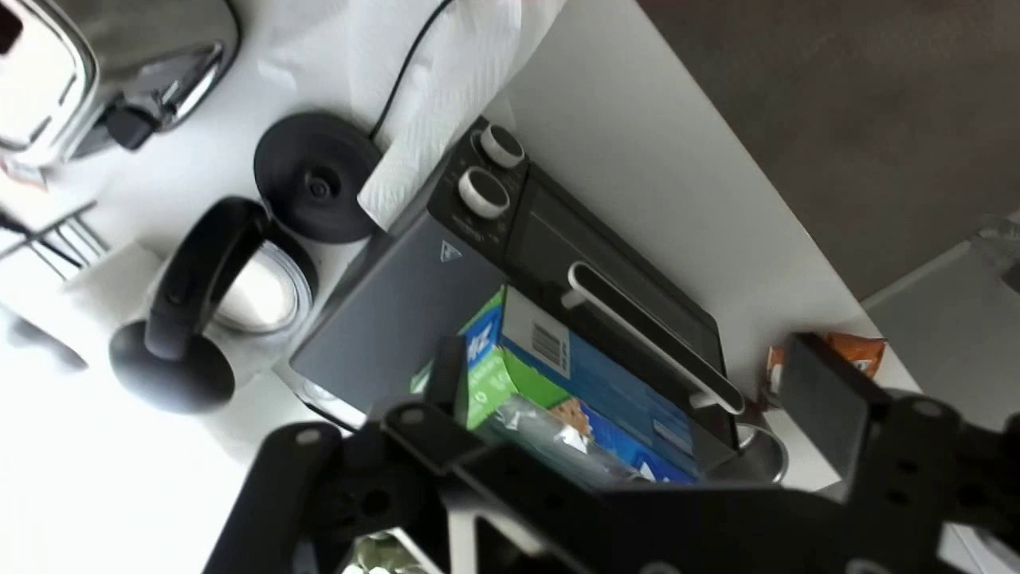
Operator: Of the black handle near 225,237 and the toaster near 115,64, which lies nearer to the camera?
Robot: Between the black handle near 225,237 and the toaster near 115,64, the lens is nearest to the toaster.
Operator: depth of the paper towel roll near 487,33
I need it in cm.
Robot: The range from the camera to the paper towel roll near 487,33 is 49.0 centimetres.
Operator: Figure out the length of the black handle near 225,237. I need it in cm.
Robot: The estimate for the length of the black handle near 225,237 is 16.5 centimetres.
